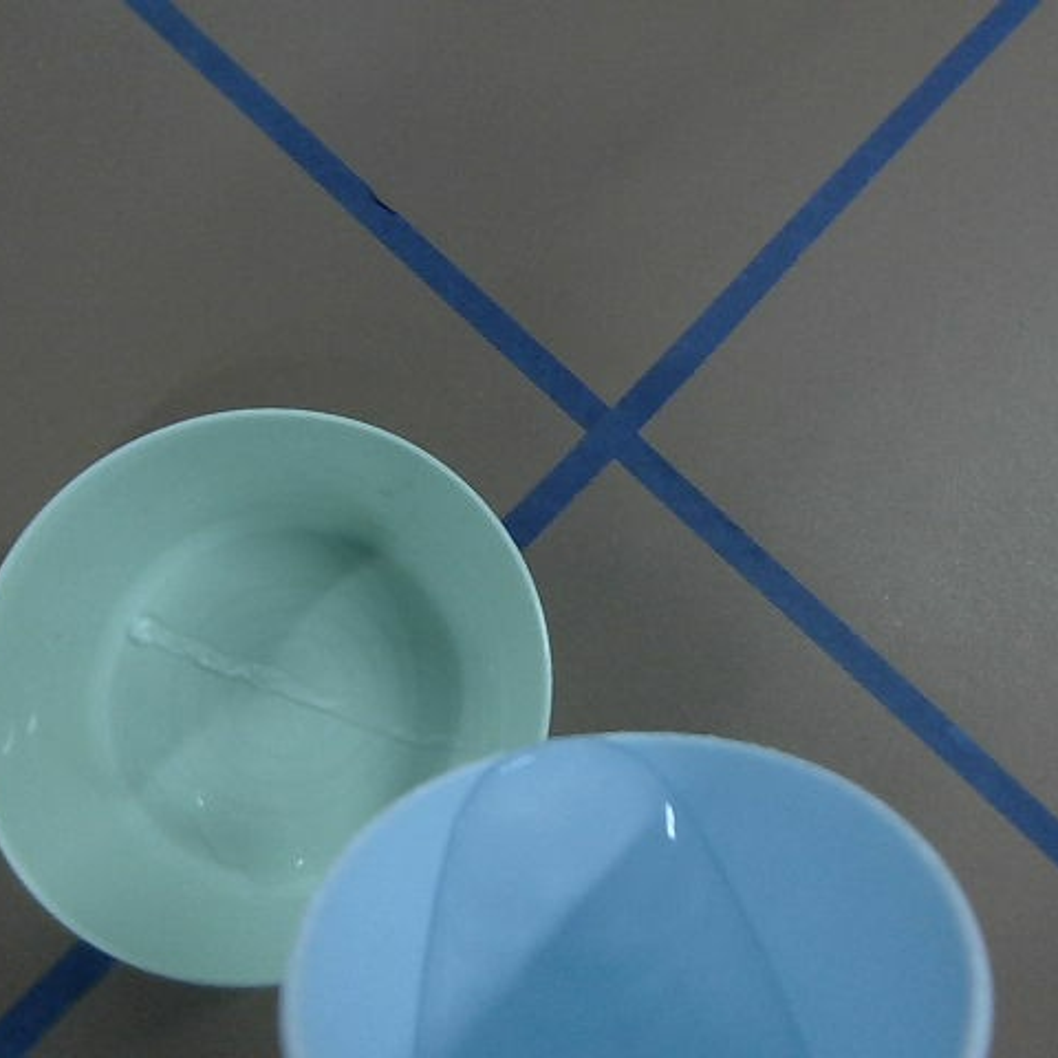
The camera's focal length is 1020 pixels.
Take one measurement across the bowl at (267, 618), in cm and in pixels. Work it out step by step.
Real size ~ 12.0 cm
Edge pixels: (17, 873), (454, 475)
Apparent size = sqrt((454 - 17)**2 + (873 - 475)**2) = 591 px
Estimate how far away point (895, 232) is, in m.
0.313
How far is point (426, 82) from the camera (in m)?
0.304
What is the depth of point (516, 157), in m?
0.301
